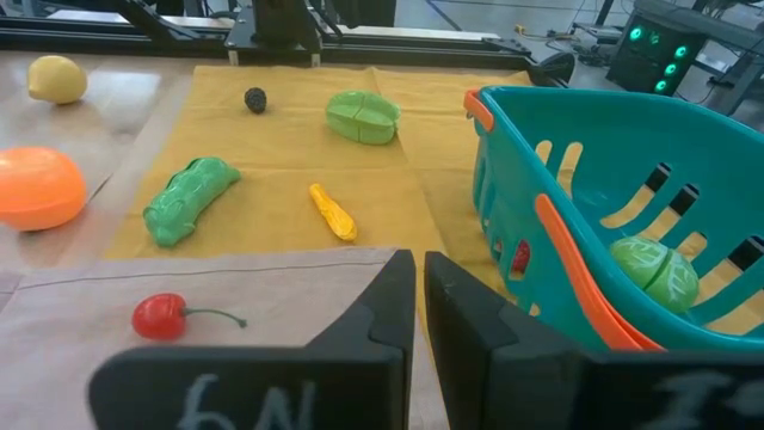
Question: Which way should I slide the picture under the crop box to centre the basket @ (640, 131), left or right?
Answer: left

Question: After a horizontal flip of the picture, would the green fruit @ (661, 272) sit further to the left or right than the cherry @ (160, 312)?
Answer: left

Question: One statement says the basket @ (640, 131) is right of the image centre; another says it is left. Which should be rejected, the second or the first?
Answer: the second

